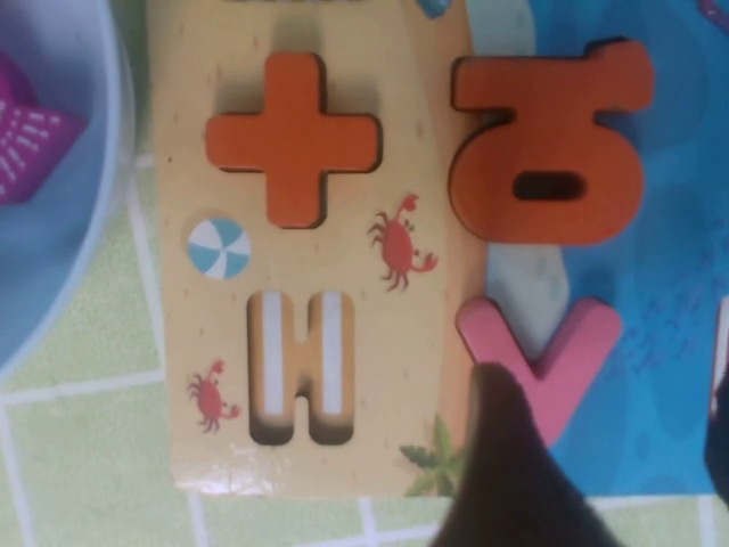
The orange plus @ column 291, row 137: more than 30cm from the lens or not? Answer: No
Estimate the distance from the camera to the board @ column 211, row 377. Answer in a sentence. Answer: Along the camera's viewing axis, the board @ column 211, row 377 is 15.5cm out.
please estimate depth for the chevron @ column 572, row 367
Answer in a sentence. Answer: The chevron @ column 572, row 367 sits 15.0cm from the camera.
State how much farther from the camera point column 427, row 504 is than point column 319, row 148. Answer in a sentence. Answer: Relative to the camera, point column 427, row 504 is deeper than point column 319, row 148 by 2.4cm.
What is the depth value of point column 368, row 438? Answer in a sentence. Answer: The range from the camera to point column 368, row 438 is 15.7cm.
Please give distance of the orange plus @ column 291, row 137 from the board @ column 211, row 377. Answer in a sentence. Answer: A string stretched from the orange plus @ column 291, row 137 to the board @ column 211, row 377 would measure 5.7cm.
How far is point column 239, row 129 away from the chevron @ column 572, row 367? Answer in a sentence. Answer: The distance of point column 239, row 129 from the chevron @ column 572, row 367 is about 8.7cm.
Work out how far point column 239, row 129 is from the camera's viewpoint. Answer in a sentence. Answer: The camera sees point column 239, row 129 at a depth of 14.0cm.
